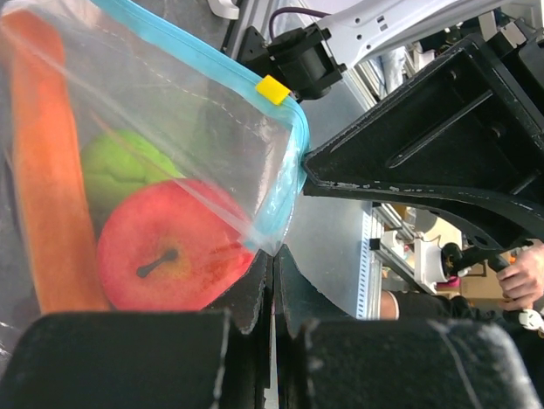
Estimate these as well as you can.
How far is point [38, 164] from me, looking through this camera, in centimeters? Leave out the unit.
26.0
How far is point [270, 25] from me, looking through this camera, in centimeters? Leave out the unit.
59.2
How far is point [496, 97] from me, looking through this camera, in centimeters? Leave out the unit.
13.3
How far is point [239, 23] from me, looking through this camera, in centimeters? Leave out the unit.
53.7
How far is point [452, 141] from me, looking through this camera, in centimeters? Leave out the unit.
14.5
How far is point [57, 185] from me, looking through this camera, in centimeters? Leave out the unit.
25.3
